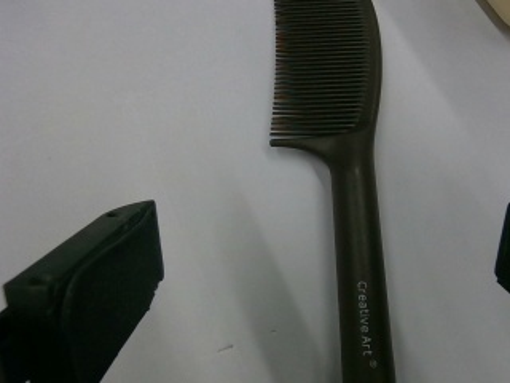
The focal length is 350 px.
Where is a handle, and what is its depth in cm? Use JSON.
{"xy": [362, 281], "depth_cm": 12.5}
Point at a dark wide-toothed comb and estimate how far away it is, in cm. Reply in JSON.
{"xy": [329, 51], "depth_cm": 16.3}
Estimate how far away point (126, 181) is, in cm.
15.2
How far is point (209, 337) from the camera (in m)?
0.136
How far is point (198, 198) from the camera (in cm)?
15.1
